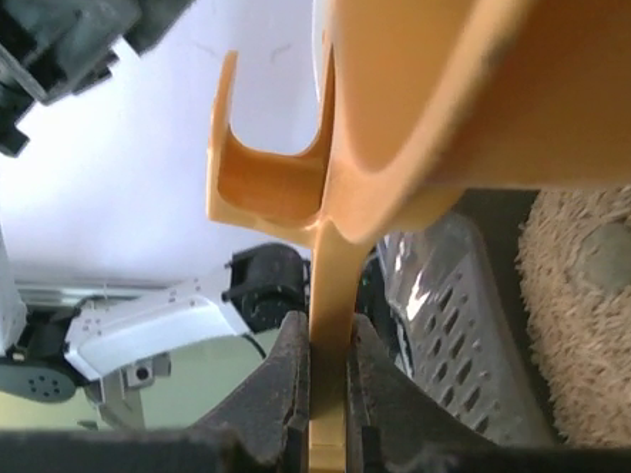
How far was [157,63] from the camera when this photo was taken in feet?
2.502

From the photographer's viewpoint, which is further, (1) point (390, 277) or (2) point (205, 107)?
(2) point (205, 107)

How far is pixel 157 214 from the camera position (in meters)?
0.895

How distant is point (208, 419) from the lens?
0.281 ft

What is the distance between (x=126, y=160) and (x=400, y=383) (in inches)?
31.75

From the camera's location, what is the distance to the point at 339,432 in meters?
0.130

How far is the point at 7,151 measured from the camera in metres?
0.461

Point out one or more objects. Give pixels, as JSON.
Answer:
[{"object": "scoop", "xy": [549, 47]}]

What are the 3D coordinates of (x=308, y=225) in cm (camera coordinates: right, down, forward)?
(-0.1, -0.2, 11.4)

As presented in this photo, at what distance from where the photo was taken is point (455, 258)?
19.2 centimetres

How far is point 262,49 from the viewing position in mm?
762

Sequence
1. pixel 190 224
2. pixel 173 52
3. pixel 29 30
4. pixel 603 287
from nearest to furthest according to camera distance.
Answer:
pixel 603 287 < pixel 29 30 < pixel 173 52 < pixel 190 224

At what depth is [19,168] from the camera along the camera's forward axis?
835 millimetres

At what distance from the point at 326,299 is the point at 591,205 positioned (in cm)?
11.7

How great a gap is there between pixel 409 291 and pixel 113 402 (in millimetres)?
856

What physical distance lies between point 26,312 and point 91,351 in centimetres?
8.9

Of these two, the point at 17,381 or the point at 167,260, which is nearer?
the point at 17,381

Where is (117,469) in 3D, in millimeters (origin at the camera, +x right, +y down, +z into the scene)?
(-12, 14, 33)
